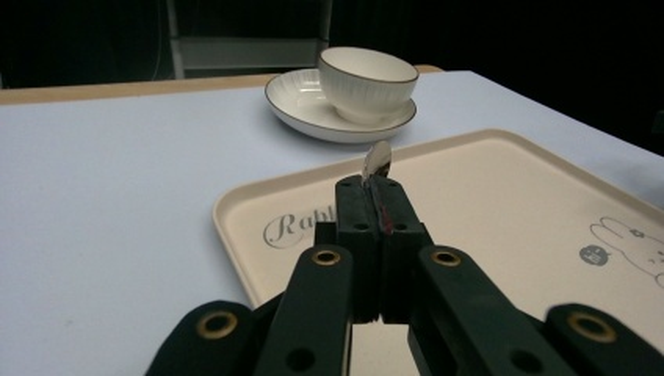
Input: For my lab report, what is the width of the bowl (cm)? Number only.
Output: 10.0
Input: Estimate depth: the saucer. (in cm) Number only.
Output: 42.1
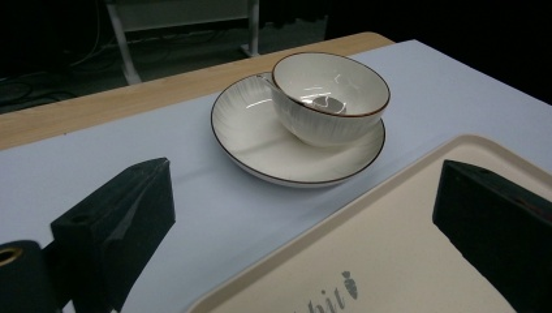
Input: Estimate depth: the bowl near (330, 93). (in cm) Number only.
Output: 32.0
